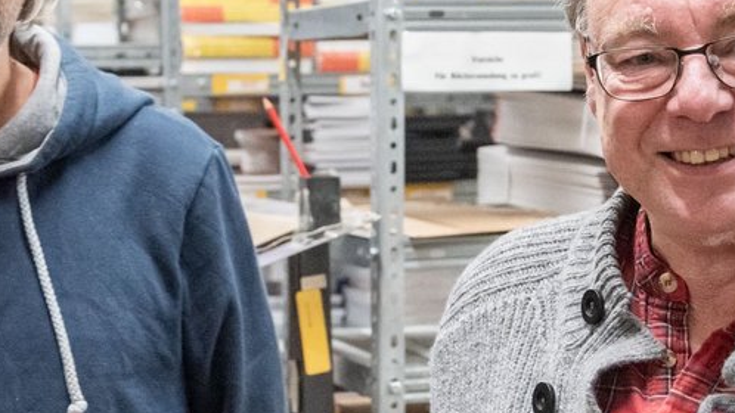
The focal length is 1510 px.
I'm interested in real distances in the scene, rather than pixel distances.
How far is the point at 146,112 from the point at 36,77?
0.44 ft

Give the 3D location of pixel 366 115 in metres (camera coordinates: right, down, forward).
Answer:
(0.00, -0.21, 3.41)

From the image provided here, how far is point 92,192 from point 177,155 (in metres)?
0.11

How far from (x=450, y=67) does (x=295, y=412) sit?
0.59 meters

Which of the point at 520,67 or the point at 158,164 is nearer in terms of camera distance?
the point at 158,164

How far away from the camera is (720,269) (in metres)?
1.29

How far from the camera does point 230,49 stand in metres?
4.63

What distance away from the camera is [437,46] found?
2.35 meters

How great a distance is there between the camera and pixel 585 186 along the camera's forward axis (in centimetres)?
254

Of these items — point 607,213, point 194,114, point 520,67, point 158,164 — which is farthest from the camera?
point 194,114

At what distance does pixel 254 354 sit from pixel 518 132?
1146mm

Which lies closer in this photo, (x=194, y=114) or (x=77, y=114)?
(x=77, y=114)

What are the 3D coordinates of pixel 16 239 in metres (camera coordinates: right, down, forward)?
(-0.37, 0.03, 1.59)

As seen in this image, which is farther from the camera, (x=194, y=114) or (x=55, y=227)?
(x=194, y=114)

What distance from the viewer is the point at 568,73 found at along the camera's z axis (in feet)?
7.95

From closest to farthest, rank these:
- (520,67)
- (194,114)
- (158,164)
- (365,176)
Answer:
1. (158,164)
2. (520,67)
3. (365,176)
4. (194,114)

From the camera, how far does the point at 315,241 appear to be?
2.19 m

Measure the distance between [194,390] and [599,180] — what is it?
100cm

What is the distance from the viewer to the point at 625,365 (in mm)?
1302

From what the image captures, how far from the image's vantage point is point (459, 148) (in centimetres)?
329

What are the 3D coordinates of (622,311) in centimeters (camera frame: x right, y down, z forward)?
(22, 9, 131)

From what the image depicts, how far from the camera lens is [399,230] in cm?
241

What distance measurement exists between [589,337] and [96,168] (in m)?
0.60
